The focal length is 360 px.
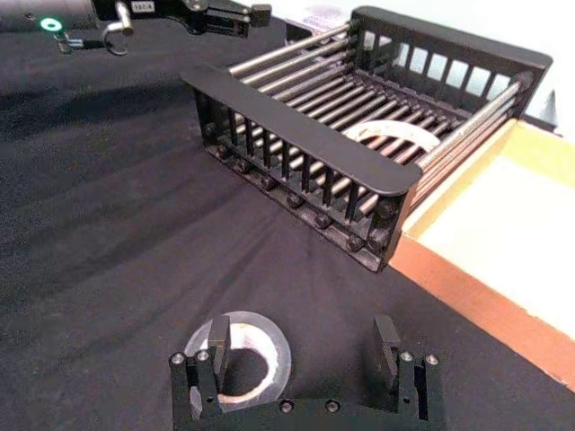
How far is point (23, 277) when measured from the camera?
0.254 m

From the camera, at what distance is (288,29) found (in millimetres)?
518

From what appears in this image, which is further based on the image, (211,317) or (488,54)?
(488,54)

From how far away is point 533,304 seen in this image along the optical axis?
0.239m

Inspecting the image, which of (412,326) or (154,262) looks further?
(154,262)

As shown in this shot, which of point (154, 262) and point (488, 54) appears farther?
point (488, 54)

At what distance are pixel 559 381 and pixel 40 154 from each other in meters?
0.467

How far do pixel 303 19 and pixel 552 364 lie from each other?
19.34 inches

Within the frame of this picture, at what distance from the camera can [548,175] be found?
0.332m

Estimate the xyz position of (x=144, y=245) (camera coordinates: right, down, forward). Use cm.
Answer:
(-11.4, 2.0, 27.6)

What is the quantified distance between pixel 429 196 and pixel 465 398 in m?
0.135

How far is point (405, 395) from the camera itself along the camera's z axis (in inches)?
5.68

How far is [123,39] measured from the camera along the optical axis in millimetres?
574

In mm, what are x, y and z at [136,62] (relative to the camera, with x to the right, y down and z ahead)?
(-225, -232, 514)

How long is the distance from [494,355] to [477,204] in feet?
0.453

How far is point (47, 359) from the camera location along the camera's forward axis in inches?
8.42

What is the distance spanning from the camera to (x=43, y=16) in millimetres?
283

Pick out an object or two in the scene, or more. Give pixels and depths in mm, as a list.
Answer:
- silver tape (242, 318): 207 mm
